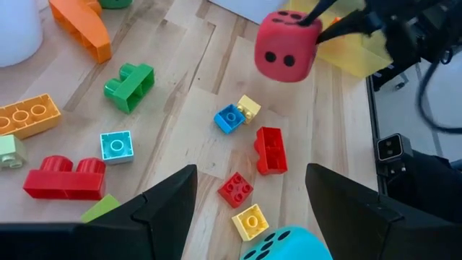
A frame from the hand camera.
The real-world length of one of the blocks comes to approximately 6.5 cm.
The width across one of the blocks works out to 3.9 cm.
